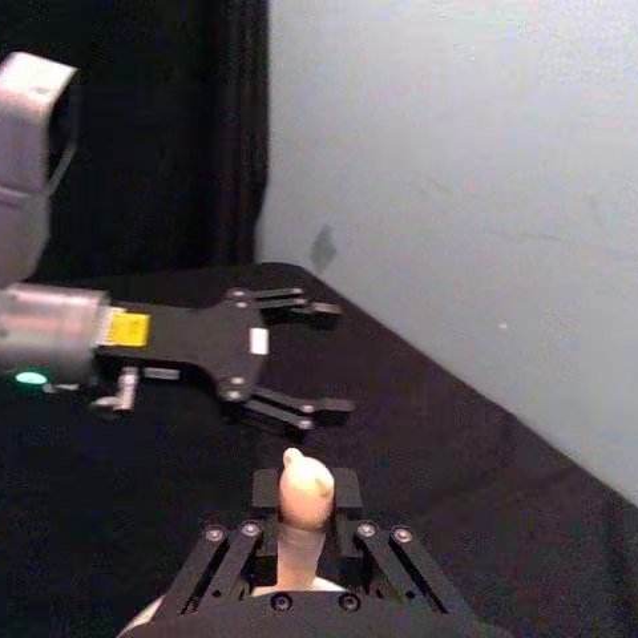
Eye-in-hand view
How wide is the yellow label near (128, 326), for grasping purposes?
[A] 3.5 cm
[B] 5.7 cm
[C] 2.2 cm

C

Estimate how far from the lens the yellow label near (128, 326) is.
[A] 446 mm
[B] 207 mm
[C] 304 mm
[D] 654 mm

C

